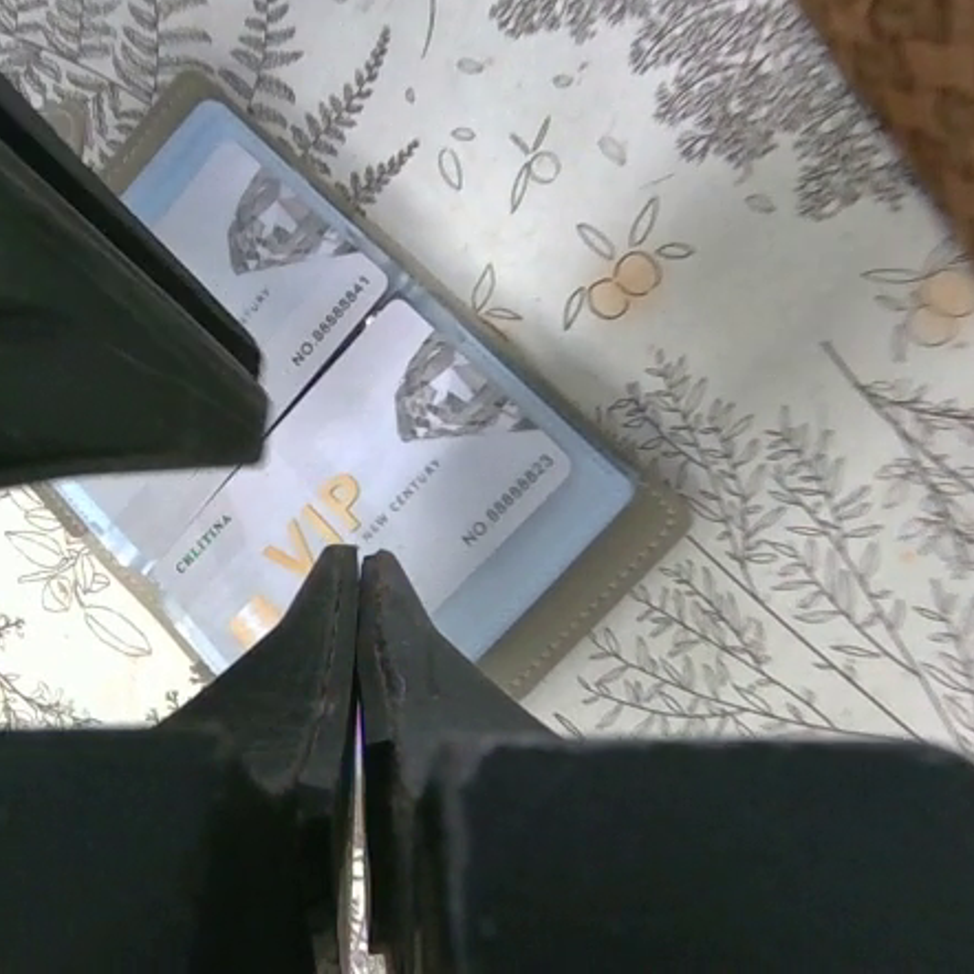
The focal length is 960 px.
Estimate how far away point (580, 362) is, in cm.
20.7
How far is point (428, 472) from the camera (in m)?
0.20
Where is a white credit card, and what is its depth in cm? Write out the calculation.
Location: (413, 468)
Edges: (234, 656), (486, 379)
Apparent size = √((486 − 234)² + (656 − 379)²) = 374 px
Physical size ≈ 8.3 cm
Distance from the camera = focal length × physical size / apparent size = 960 × 8.3 / 374 = 21.3 cm
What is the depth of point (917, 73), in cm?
16.1
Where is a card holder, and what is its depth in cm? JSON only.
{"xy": [534, 532], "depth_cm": 19.9}
